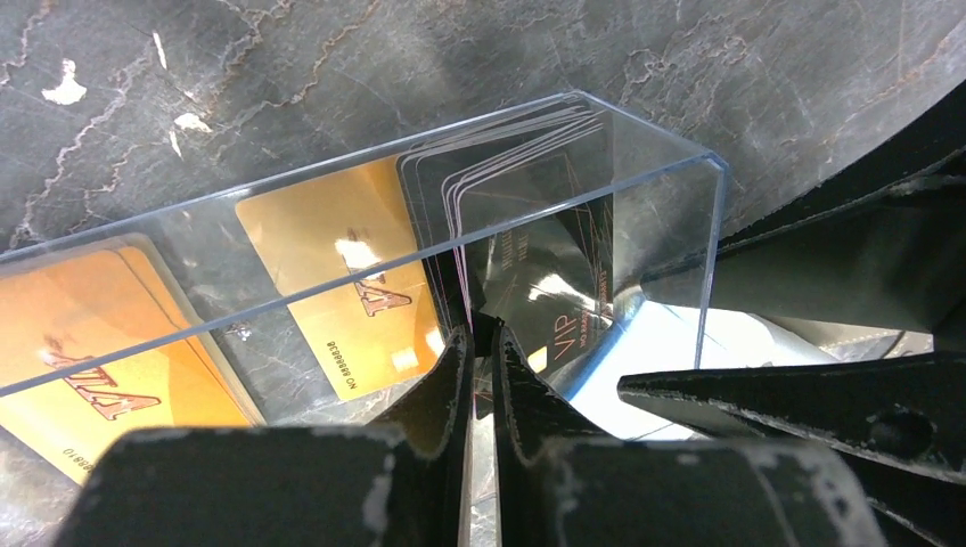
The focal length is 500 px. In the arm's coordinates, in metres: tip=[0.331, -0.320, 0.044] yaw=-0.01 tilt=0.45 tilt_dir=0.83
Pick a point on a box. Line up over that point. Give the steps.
Box: at (256, 307)
Going straight down, the gripper lands at: (471, 310)
Offset right in the image: about -0.065 m
Offset up in the image: about 0.005 m
Image right, in the arm's axes = (cos(yaw), sin(yaw)) = (cos(-0.01), sin(-0.01)) = (1.000, -0.010)
Image up, in the arm's axes = (-sin(yaw), cos(yaw)) = (0.010, 1.000)
Move = offset right * image right + offset up * image up = -0.065 * (1.000, -0.010) + 0.005 * (0.010, 1.000) = (-0.065, 0.006) m
Goal = tip + move = (0.331, -0.320) + (-0.065, 0.006) = (0.266, -0.314) m
Length of the move = sqrt((-0.065)^2 + 0.006^2) = 0.065 m
Lined up already (within 0.02 m)? 0.065 >= 0.02, so no
